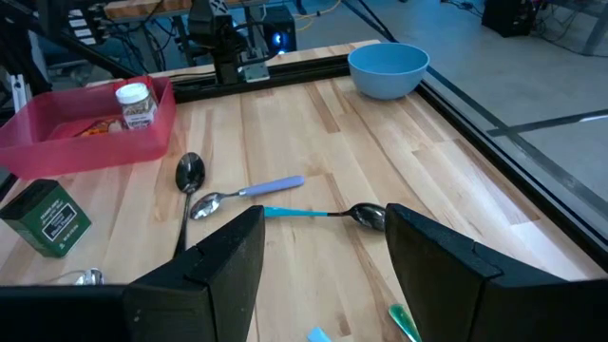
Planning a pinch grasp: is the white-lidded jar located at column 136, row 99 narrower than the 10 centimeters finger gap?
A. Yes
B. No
A
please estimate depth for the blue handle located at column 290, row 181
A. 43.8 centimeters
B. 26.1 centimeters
A
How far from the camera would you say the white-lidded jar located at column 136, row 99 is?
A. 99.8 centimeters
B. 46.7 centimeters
B
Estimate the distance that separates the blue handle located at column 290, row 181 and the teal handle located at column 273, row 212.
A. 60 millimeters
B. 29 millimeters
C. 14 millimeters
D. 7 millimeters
A
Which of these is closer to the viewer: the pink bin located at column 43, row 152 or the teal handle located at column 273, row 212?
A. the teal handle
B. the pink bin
A
